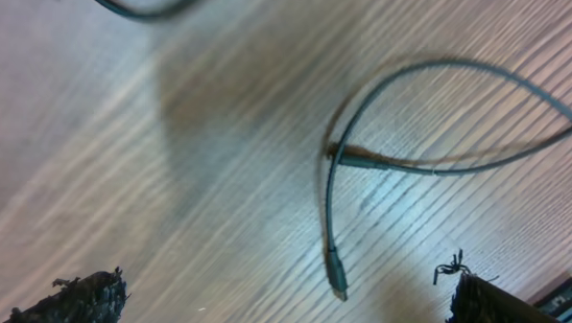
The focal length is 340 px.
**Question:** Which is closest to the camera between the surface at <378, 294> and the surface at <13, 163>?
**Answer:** The surface at <13, 163>.

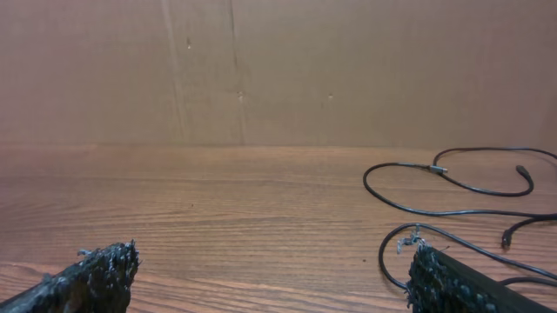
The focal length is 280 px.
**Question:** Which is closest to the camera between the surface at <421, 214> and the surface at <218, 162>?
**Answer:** The surface at <421, 214>.

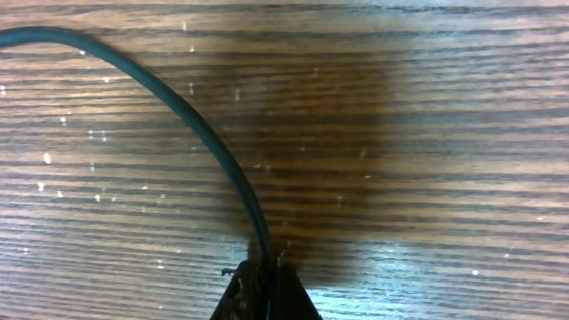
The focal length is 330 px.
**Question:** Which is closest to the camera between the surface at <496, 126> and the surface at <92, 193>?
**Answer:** The surface at <496, 126>.

